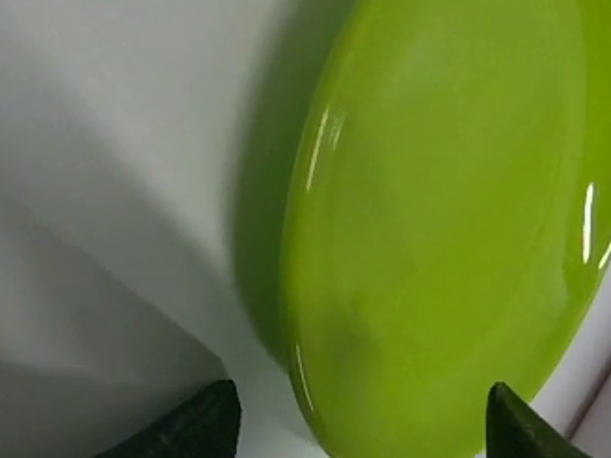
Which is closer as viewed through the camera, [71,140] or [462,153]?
[71,140]

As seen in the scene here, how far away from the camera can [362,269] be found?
0.161m

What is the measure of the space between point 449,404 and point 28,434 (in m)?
0.113

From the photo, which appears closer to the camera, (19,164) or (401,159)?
(19,164)

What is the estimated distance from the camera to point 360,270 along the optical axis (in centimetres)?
16.0

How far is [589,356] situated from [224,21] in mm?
232

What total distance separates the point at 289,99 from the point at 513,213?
0.288ft

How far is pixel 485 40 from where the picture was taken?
172 millimetres

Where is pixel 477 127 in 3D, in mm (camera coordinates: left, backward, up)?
(-42, -179, 25)

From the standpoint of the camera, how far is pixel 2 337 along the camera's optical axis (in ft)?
0.377

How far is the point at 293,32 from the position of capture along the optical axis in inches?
5.46

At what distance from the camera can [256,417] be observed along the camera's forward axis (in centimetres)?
16.0

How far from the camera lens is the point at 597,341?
0.979ft

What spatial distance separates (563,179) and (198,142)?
0.127 meters

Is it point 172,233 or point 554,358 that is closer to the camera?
point 172,233

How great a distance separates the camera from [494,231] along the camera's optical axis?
197mm

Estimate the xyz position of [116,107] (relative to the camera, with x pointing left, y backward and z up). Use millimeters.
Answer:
(29, -119, 18)

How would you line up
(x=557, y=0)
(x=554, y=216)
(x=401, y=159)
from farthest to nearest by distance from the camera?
(x=554, y=216) → (x=557, y=0) → (x=401, y=159)

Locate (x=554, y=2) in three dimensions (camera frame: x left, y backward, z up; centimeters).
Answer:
(-6.2, -18.2, 5.6)

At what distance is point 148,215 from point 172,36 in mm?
29

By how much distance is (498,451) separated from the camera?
0.121m

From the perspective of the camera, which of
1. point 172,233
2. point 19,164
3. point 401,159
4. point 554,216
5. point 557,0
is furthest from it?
point 554,216

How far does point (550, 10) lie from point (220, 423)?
12.8cm
